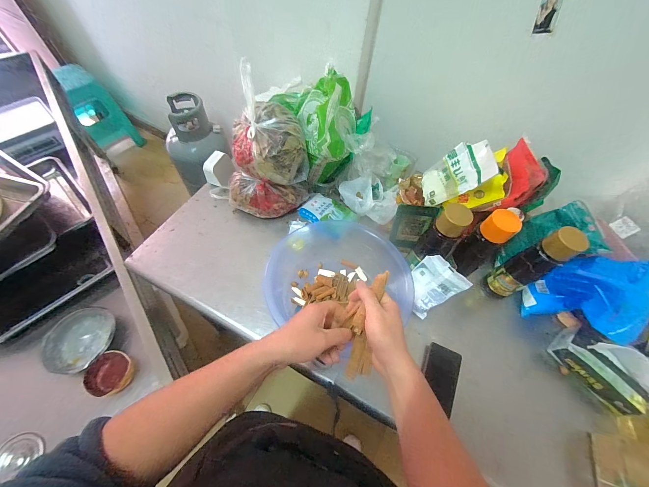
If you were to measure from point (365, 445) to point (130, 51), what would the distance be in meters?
1.83

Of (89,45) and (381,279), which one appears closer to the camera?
(381,279)

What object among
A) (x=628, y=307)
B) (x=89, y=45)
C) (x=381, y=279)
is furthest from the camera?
(x=89, y=45)

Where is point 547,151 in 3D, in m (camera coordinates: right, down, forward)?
(0.643, -0.266, 0.790)

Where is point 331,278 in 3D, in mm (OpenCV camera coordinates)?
(17, 84, 657)

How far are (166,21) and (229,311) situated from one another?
47.38 inches

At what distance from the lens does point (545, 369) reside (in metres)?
0.64

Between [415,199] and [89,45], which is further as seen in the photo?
[89,45]

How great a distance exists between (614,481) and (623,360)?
0.718ft

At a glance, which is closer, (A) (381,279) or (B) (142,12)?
(A) (381,279)

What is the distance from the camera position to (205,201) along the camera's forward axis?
0.78 meters

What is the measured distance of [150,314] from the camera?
0.78 metres

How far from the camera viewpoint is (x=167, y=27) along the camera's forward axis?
3.658 feet

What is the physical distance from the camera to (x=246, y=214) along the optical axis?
0.75 meters

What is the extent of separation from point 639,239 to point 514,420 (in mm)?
492

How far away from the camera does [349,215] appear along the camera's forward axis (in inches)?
31.15

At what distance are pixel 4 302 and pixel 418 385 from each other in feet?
3.12

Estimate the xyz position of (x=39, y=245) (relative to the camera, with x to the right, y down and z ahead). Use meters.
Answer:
(-0.717, 0.004, 0.688)

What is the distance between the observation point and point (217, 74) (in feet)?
3.65

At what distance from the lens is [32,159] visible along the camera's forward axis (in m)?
0.77

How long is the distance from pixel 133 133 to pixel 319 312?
1424 mm

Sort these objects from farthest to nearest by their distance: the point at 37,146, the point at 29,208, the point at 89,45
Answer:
the point at 89,45
the point at 37,146
the point at 29,208

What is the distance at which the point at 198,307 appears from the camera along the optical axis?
68.2 centimetres
